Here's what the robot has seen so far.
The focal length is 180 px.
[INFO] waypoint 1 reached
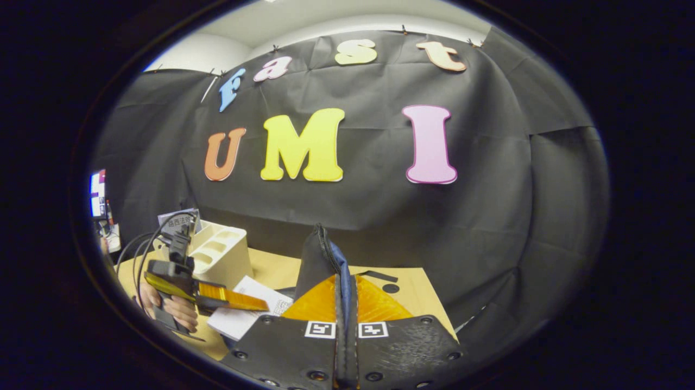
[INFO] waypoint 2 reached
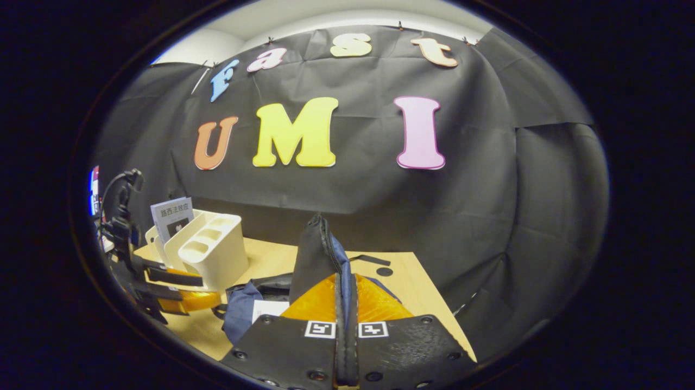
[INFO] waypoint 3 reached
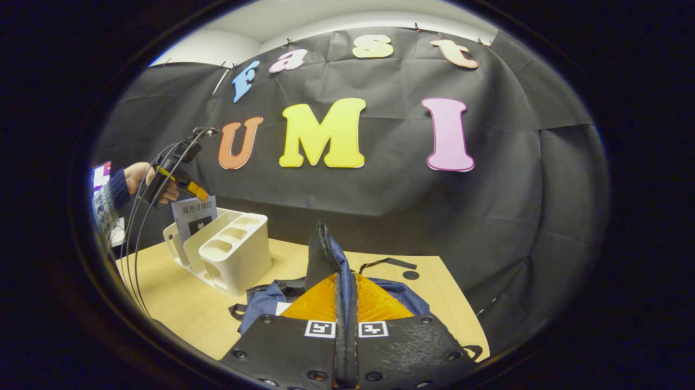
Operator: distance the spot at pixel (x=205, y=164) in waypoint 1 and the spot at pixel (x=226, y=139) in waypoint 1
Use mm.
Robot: The distance is about 226mm.
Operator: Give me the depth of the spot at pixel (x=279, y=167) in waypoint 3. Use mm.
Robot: Approximately 694mm.
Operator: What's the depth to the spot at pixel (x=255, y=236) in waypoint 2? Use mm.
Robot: Maybe 747mm.
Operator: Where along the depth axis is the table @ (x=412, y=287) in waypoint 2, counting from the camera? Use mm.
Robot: Close to 464mm.
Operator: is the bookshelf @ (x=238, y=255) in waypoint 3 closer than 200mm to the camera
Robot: nope
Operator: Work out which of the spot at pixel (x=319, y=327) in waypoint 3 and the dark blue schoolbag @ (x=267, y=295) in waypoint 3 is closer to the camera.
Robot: the spot at pixel (x=319, y=327) in waypoint 3
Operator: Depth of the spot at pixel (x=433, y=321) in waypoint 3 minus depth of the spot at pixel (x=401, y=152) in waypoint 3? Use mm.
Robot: Depth difference is -465mm.
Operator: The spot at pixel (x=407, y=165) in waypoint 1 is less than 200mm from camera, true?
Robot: nope
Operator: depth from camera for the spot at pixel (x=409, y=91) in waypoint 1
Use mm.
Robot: 467mm or so.
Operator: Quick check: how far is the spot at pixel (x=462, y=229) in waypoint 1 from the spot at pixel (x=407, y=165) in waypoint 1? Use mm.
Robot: Looks like 310mm.
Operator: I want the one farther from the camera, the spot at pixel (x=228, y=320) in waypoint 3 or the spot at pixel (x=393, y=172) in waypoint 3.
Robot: The spot at pixel (x=393, y=172) in waypoint 3 sits farther back.
